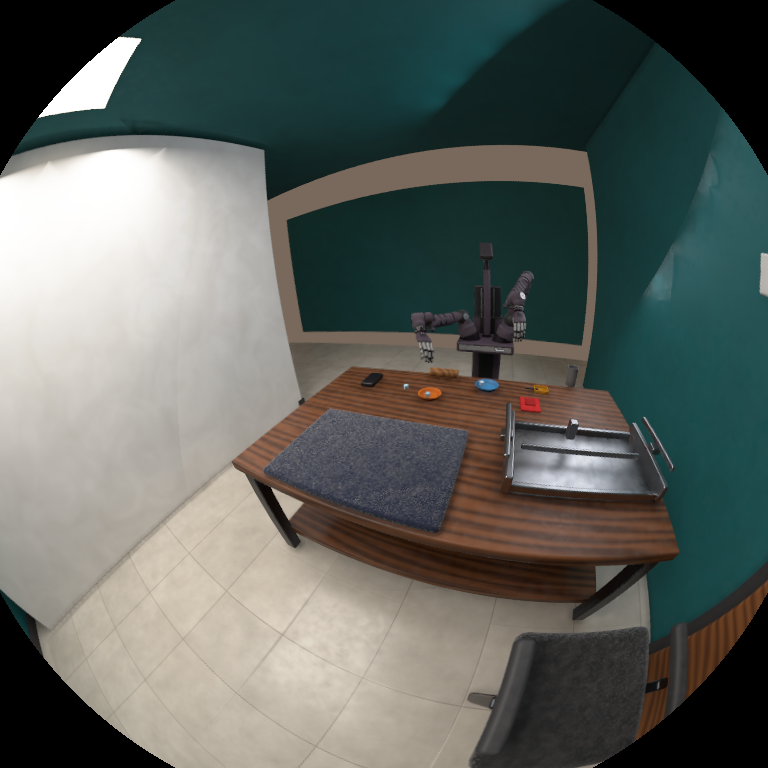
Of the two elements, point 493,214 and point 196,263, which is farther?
point 493,214

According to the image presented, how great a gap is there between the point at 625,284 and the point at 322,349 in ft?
15.952

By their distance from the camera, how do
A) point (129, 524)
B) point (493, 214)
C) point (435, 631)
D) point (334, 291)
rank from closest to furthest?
1. point (435, 631)
2. point (129, 524)
3. point (493, 214)
4. point (334, 291)

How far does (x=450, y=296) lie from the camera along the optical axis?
483.0 centimetres

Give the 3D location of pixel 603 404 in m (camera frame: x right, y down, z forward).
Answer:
(1.236, 0.115, 1.120)

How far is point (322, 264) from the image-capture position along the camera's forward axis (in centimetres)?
562.8

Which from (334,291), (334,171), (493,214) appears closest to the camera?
(334,171)

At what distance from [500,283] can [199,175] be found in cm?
476.2

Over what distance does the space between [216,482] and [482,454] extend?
2.148m

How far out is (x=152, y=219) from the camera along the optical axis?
1.108 metres

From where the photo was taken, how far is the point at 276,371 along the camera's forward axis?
2606 millimetres

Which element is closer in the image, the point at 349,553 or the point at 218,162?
the point at 349,553

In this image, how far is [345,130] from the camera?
1.794 m

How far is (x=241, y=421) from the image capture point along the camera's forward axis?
87.72 inches

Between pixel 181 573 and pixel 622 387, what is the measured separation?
3679 millimetres

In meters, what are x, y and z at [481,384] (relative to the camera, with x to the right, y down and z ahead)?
(0.569, 0.003, 1.466)

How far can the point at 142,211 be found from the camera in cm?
100.8

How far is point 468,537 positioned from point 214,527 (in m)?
1.783

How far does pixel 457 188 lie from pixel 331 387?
178.46 inches

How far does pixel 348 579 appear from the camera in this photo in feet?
3.801

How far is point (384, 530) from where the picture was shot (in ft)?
2.417

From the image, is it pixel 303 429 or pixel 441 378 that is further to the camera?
pixel 441 378

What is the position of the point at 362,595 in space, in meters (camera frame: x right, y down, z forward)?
(-0.113, 1.107, 1.065)
